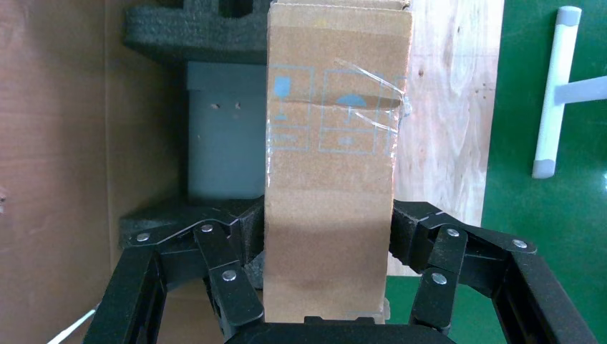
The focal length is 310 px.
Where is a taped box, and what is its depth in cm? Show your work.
Pixel: (338, 39)
Opposite edges: (266, 159), (394, 162)
Size in the image = sqrt((394 - 266)**2 + (162 - 159)**2) = 128 px
True size ~ 5.0 cm
Depth = focal length * true size / size in the image = 310 * 5.0 / 128 = 12.1 cm
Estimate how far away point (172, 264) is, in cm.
10.1
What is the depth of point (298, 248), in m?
0.13
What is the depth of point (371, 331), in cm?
7.0
